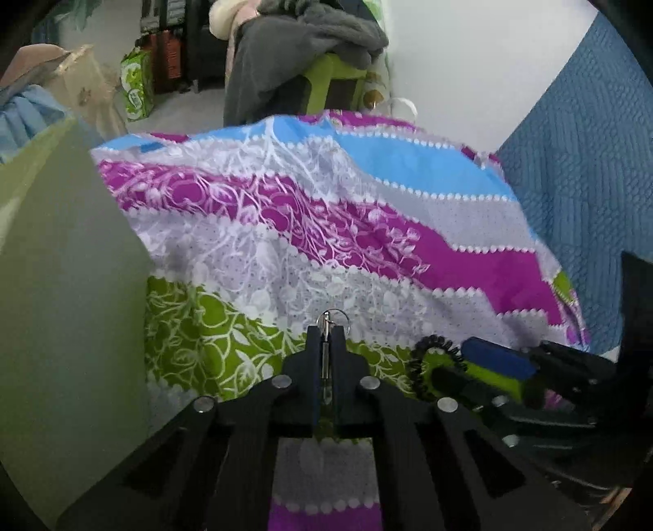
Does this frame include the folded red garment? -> no
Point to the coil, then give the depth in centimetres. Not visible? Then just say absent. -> [427, 344], 15.5 cm
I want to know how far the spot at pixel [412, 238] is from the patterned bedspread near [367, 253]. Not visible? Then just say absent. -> 3.6 cm
